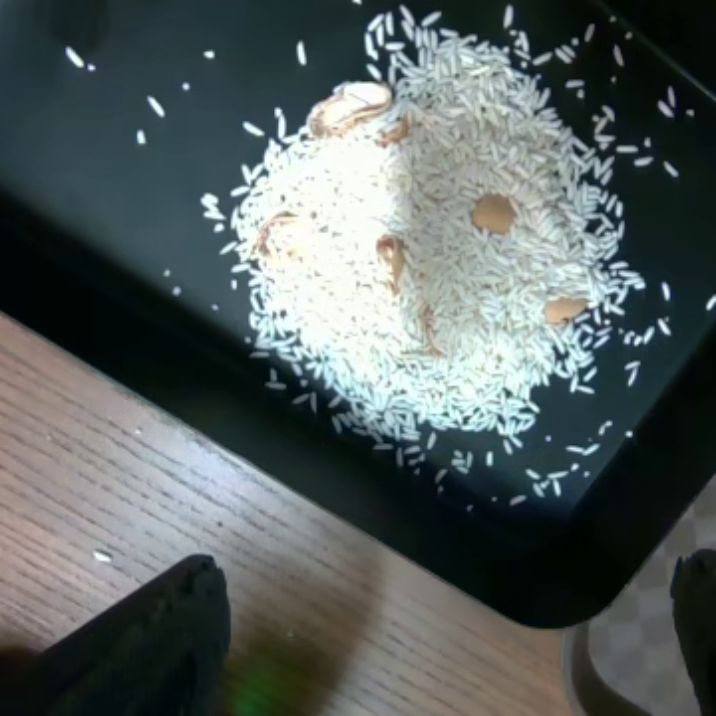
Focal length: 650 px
**how much further forward from the gripper tips to the black tray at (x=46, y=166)**
Approximately 13.8cm

**The black tray sideways from the fingers: how far?**
12.7cm left

